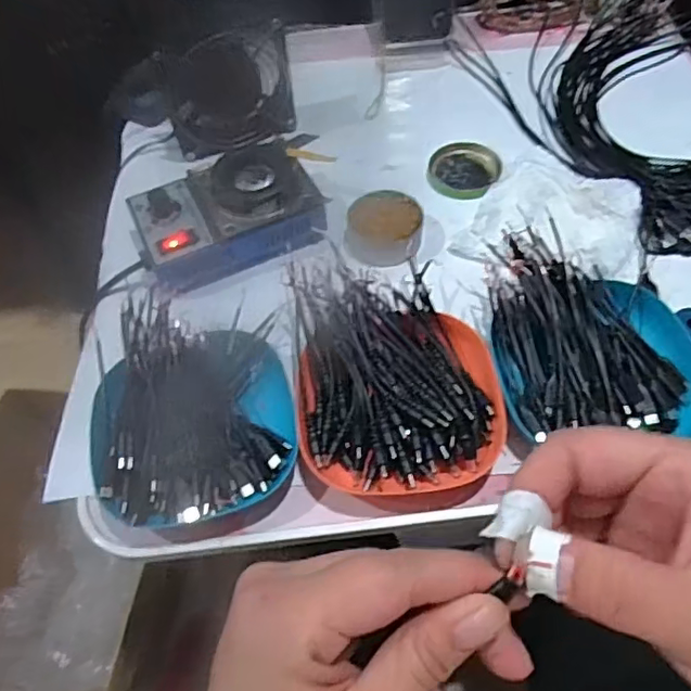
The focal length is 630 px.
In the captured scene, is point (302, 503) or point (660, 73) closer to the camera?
point (302, 503)

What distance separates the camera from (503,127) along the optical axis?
613 millimetres

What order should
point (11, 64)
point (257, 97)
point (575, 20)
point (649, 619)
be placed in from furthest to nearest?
point (11, 64) → point (575, 20) → point (257, 97) → point (649, 619)

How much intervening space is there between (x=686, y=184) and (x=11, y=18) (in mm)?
1067

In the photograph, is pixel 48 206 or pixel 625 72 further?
pixel 48 206

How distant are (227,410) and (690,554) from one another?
32.2 centimetres

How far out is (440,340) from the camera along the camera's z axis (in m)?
0.458

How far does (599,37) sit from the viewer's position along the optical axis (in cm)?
67.8

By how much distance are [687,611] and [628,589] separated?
1.5 cm

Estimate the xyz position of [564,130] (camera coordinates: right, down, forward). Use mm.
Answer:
(211, -207, 606)

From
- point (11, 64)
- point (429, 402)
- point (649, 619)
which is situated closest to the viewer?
point (649, 619)

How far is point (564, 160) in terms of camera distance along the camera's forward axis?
0.579 m

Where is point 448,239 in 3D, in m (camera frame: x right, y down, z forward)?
(0.088, -0.091, 0.540)

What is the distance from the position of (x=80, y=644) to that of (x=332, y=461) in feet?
1.652

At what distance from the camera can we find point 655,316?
1.510 ft

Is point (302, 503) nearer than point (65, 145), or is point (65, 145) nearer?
point (302, 503)

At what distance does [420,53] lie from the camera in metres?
0.692

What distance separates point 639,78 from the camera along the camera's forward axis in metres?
0.644

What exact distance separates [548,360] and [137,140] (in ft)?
1.511

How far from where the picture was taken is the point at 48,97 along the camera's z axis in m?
1.121

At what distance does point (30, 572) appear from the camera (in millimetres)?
728

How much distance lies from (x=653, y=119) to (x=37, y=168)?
1.023 meters

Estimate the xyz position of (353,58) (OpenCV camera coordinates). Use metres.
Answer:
(0.008, -0.318, 0.696)
